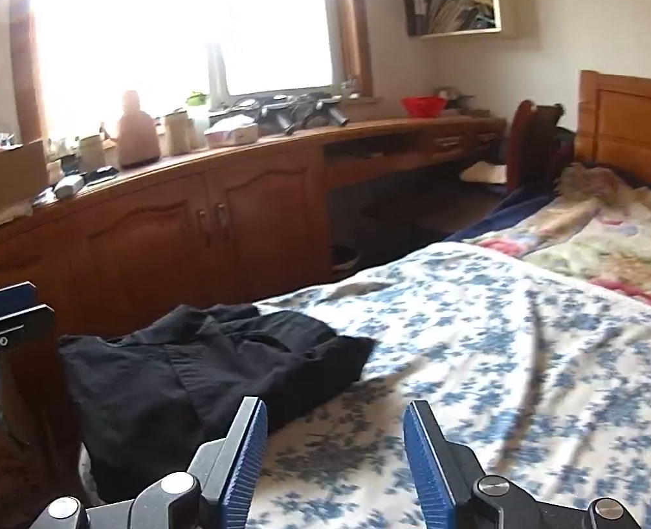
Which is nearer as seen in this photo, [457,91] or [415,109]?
[415,109]

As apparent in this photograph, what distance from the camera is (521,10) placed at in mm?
1552

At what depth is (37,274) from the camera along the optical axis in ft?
2.438

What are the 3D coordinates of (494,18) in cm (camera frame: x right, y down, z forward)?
(79.4, -121.8, 153.8)

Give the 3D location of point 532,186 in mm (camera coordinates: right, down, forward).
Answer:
(697, -279, 1206)

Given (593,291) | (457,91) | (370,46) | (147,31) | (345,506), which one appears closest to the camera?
(345,506)

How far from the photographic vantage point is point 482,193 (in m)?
1.471

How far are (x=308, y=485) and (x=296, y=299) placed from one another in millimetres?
393

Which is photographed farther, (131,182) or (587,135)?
(587,135)

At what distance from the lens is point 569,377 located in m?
0.438

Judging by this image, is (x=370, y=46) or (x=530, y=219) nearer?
(x=530, y=219)

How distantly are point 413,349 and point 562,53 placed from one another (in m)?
1.835

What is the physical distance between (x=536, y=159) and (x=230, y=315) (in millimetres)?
1200

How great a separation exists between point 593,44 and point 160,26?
1.868 meters

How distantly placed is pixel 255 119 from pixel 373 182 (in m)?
0.546

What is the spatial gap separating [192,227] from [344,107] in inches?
40.48

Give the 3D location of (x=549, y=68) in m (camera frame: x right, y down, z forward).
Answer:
(1.094, -1.011, 1.590)

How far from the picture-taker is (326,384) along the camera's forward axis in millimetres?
440

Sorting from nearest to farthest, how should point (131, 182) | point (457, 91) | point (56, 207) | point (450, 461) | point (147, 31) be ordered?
point (450, 461) < point (56, 207) < point (131, 182) < point (147, 31) < point (457, 91)

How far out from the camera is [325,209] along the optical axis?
1275mm

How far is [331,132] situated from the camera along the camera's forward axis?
1.227 m

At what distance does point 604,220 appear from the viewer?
3.269 feet

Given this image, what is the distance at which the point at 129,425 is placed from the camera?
1.132 feet
